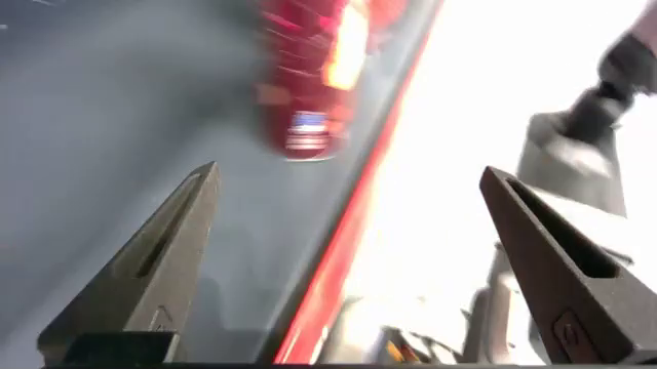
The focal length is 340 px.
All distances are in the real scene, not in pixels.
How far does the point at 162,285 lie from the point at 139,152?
0.203m

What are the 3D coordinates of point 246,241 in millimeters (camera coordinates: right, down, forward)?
(-54, 35, 223)

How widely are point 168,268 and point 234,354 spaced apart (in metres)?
0.129

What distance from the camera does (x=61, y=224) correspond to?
208 mm

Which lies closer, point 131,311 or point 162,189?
point 131,311

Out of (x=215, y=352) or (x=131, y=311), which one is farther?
(x=215, y=352)

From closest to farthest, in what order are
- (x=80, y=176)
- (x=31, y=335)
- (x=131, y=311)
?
(x=131, y=311)
(x=31, y=335)
(x=80, y=176)

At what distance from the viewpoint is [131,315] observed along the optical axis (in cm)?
6.4

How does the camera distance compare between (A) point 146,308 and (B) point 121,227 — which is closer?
(A) point 146,308

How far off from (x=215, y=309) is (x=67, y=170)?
0.144 m

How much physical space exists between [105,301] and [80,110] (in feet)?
0.839

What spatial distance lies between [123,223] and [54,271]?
0.141 feet

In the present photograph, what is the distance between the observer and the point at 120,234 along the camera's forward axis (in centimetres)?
21.1

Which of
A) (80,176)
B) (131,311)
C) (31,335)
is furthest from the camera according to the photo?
(80,176)

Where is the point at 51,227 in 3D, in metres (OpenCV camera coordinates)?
(-0.171, 0.024, 0.206)

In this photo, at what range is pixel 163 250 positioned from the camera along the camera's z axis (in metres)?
0.079

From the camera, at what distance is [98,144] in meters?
0.244

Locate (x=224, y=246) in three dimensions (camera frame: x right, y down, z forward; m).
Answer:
(-0.067, 0.038, 0.218)

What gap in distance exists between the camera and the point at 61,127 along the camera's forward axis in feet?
0.810

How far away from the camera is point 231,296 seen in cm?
20.2

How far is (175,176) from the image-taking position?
0.784ft

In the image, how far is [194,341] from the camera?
0.186 metres

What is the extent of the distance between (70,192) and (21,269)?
0.054m
